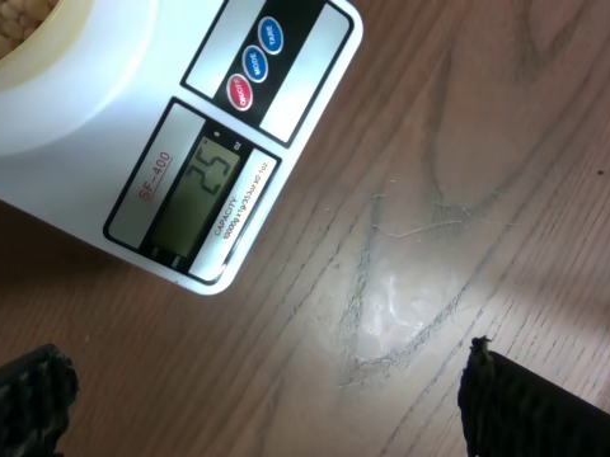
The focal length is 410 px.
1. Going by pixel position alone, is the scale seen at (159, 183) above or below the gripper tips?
The scale seen at (159, 183) appears above the gripper tips in the frame.
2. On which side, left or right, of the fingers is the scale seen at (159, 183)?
Left, judging by the image.
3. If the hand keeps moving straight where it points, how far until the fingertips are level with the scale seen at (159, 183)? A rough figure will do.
Something like 4 in.
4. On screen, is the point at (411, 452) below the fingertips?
Yes.
